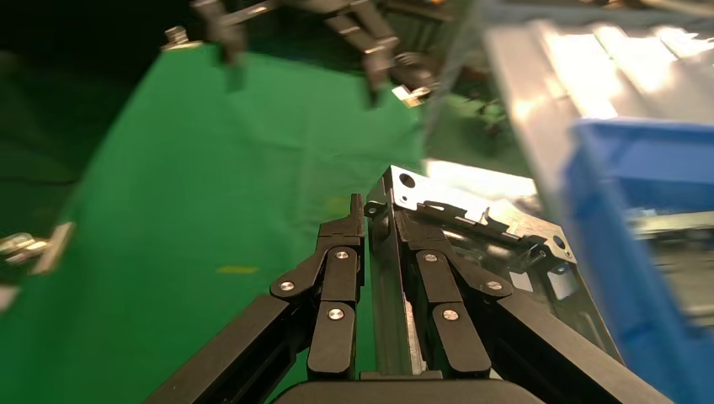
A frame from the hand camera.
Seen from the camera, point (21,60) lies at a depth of 5.7 ft.
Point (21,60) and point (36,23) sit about 0.7 ft from each other.
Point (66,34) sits 5.5 ft from the camera.
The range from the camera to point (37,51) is 5.7 ft.
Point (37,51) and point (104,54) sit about 1.0 ft from each other.
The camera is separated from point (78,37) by 5.5 ft.
